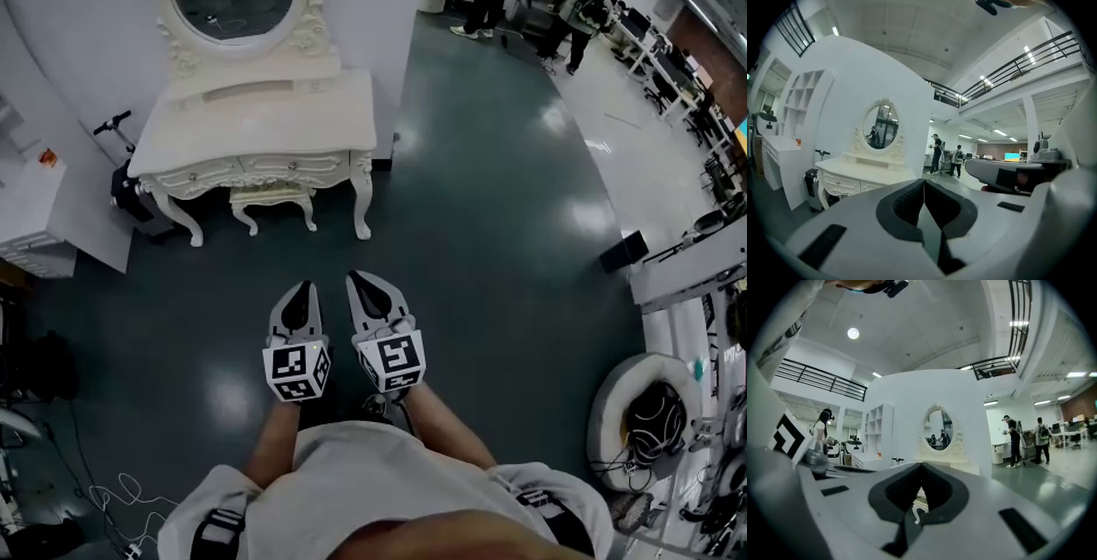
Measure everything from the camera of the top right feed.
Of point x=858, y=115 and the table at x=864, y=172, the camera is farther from point x=858, y=115.
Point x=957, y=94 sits 130.4 inches from the camera.
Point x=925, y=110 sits 45.9 inches from the camera.
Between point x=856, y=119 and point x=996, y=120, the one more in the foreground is point x=856, y=119.
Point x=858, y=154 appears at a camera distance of 32.6 inches.
